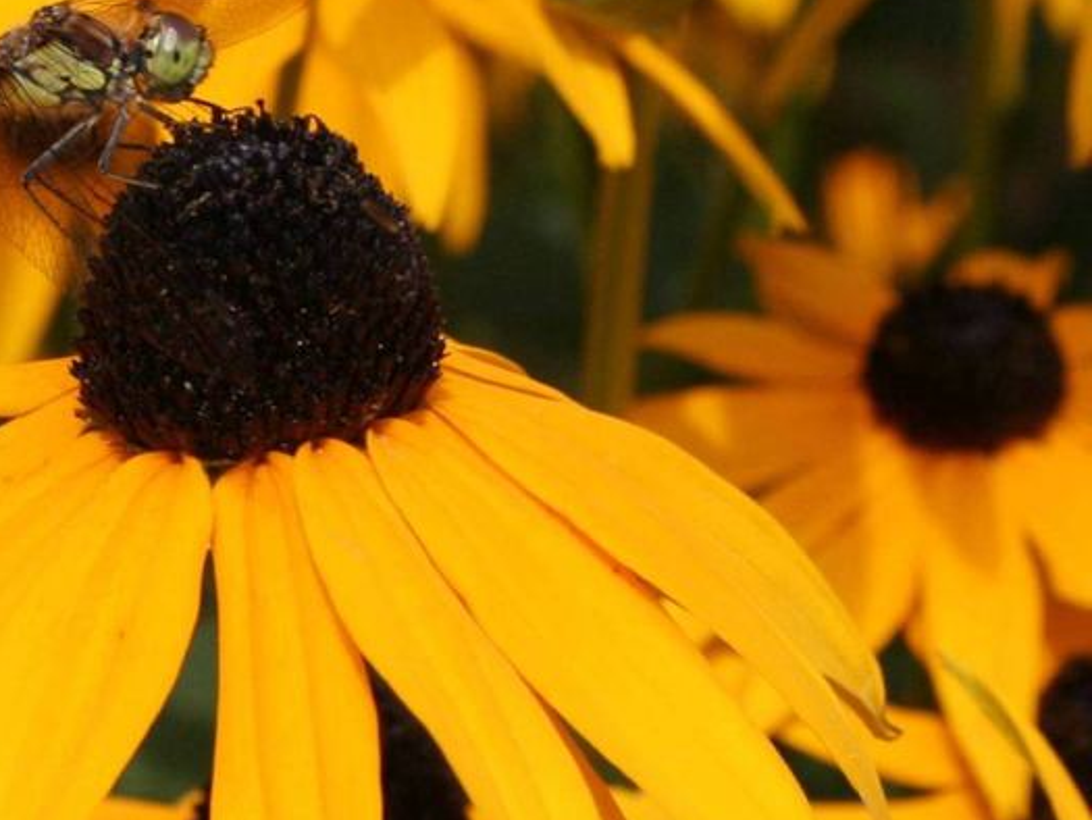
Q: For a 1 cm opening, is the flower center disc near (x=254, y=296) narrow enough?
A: nope
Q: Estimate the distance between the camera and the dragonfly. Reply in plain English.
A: The depth of the dragonfly is 27.5 cm.
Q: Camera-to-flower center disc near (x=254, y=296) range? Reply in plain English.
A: Relative to the camera, the flower center disc near (x=254, y=296) sits at a depth of 25.3 cm.
